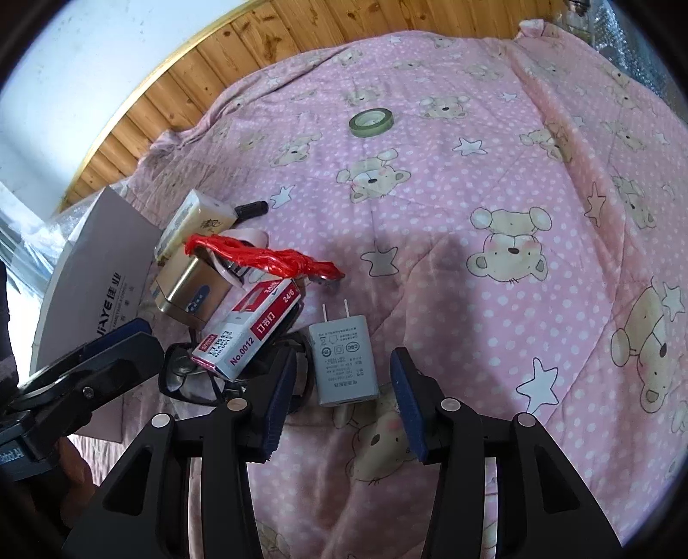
> what is distance of the spot at [409, 69] to the camera
Answer in mm. No need to be exact. Just the number.
298
> Does the camera see the spot at [290, 145] from a shorter distance than the spot at [438, 198]?
No.
> Hey, which is nearer the camera, the spot at [394, 360] or the spot at [347, 131]?
spot at [394, 360]
> Please report the distance between the lens and the spot at [240, 186]. Answer in mm. No need to be exact. Just the number.
286
